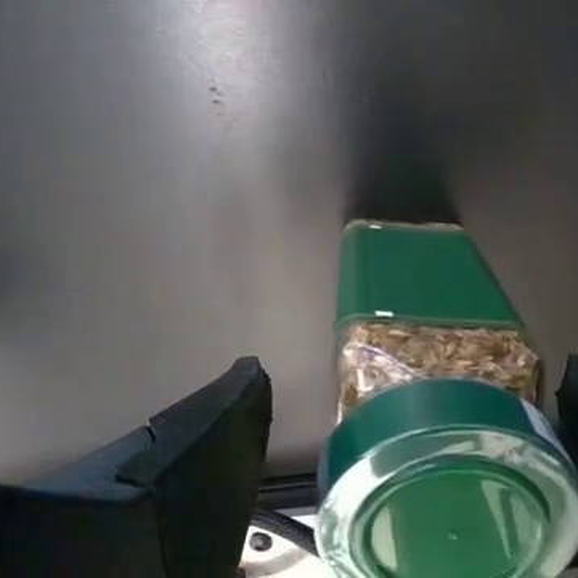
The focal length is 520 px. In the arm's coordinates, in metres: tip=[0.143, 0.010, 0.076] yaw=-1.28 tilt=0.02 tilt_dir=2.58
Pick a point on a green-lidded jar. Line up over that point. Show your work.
Green-lidded jar: pixel (455, 504)
Going straight down, the gripper lands at: (414, 385)
Offset right in the picture ≈ 0.004 m
Offset up in the picture ≈ -0.001 m
Picture right, in the arm's axes = (cos(yaw), sin(yaw)) = (cos(-1.28), sin(-1.28)) = (0.287, -0.958)
Picture up, in the arm's axes = (-sin(yaw), cos(yaw)) = (0.958, 0.287)
Move = offset right * picture right + offset up * picture up = 0.004 * (0.287, -0.958) + (-0.001) * (0.958, 0.287) = (0.000, -0.004) m
Target = tip + move = (0.143, 0.010) + (0.000, -0.004) = (0.143, 0.006) m
Distance to move = sqrt(0.000^2 + (-0.004)^2) = 0.004 m
Lined up to begin with (within 0.02 m)? 0.004 < 0.02, so yes
